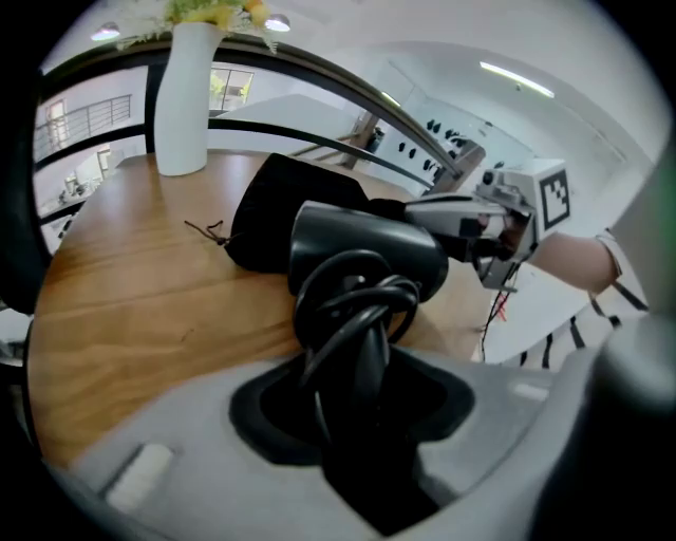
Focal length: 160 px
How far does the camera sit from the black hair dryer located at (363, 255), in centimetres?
The black hair dryer located at (363, 255) sits about 10.7cm away.
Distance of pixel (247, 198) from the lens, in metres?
Maybe 0.198m.
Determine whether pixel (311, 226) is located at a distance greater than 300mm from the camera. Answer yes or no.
no
